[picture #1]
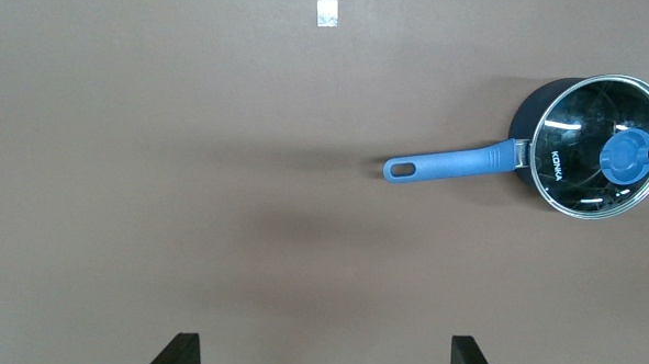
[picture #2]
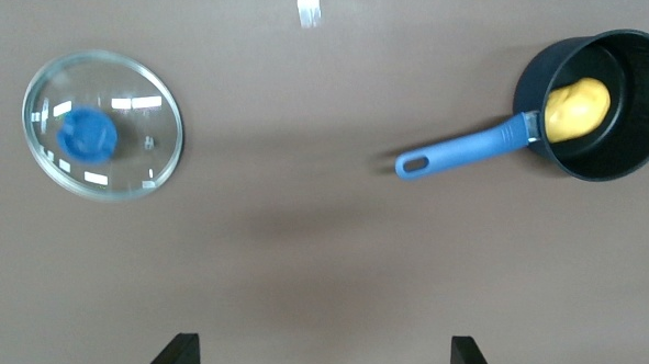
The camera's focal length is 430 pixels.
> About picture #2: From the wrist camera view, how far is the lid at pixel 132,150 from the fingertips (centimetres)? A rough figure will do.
The gap is 44 centimeters.
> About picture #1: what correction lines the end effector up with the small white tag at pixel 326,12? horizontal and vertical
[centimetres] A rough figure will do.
Slide 2 centimeters left and 24 centimeters up.
